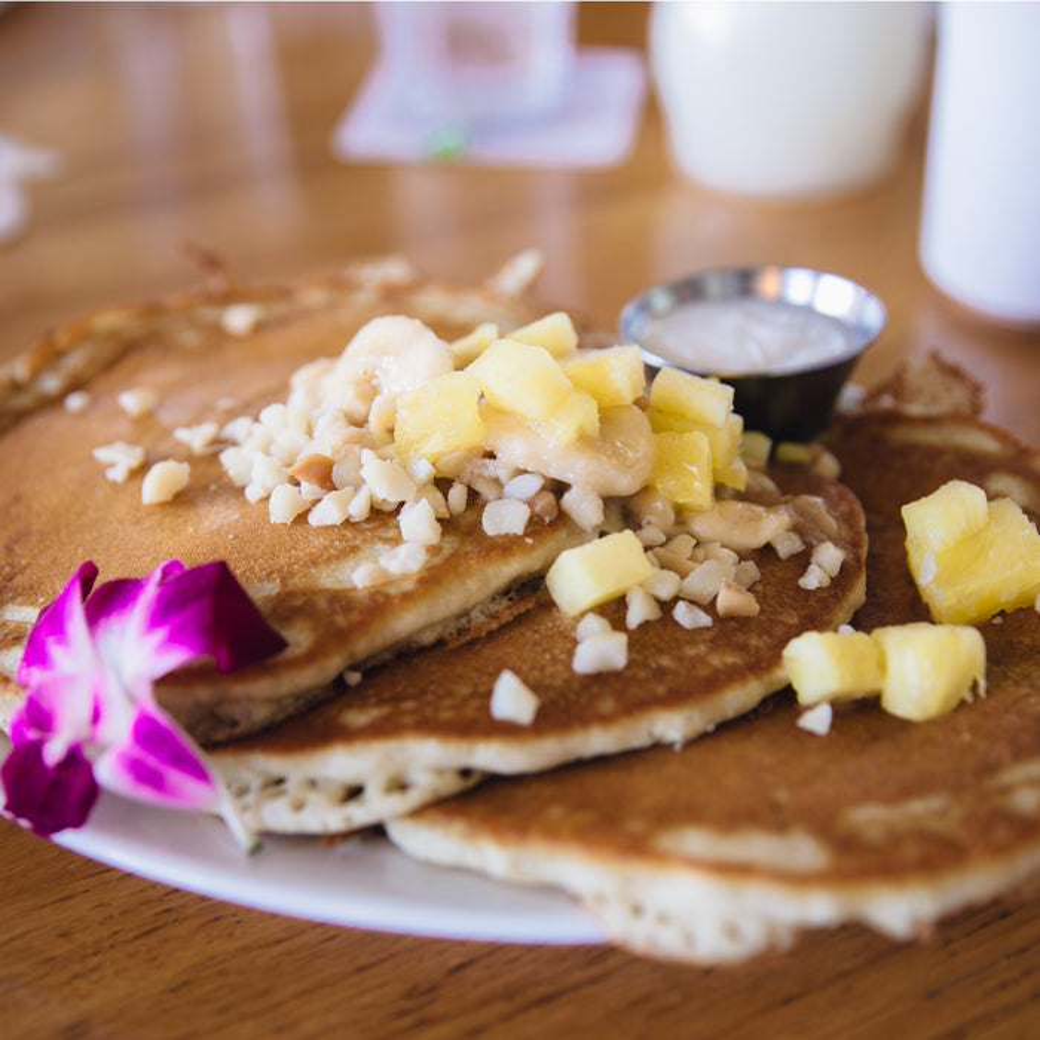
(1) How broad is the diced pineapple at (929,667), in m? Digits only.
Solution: 0.020
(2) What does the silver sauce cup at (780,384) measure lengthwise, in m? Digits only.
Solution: 0.064
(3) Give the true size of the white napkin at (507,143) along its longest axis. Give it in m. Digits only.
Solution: 0.136
